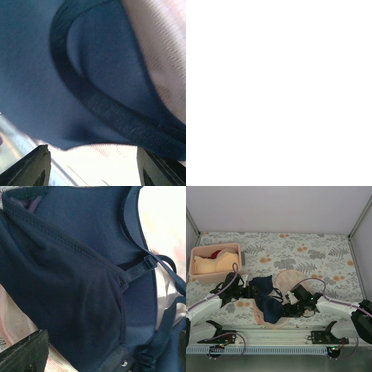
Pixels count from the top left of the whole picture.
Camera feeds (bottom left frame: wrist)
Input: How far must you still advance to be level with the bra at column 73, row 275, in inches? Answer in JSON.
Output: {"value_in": 1.8}
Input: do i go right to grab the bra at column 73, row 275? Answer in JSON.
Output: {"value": false}
